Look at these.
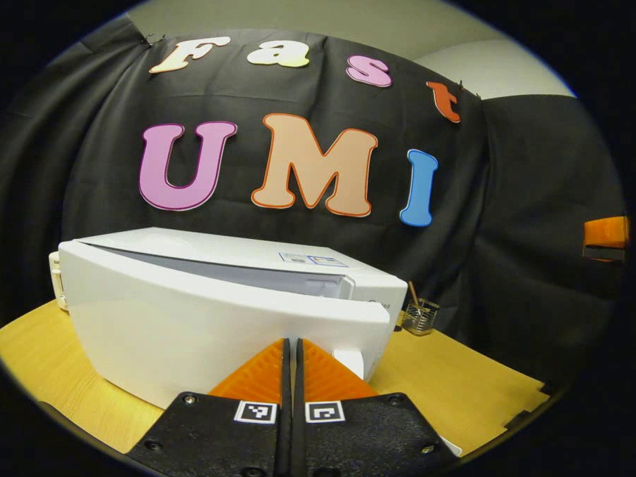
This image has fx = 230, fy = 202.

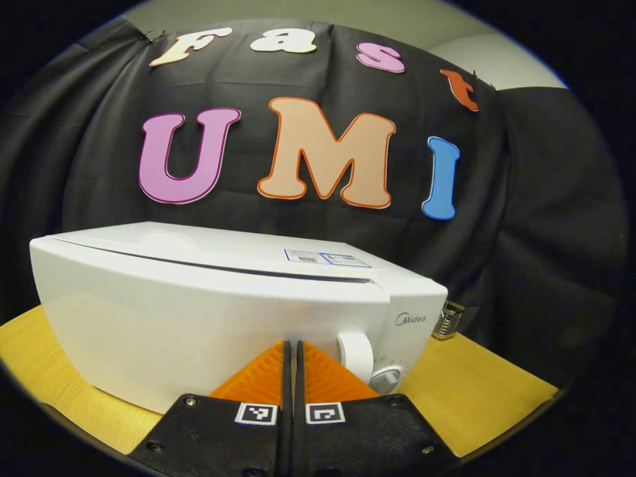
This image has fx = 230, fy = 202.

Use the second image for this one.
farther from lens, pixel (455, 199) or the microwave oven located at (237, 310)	pixel (455, 199)
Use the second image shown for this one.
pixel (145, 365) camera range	11.7 centimeters
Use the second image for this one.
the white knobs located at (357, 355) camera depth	12.4 centimeters
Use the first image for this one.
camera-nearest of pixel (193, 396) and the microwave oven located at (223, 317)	pixel (193, 396)
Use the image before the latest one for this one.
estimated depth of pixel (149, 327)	11.4 centimeters
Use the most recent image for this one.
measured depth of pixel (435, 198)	58.4 centimeters
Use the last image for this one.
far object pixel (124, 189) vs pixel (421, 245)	pixel (421, 245)
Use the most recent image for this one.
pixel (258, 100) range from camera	45.2 centimeters
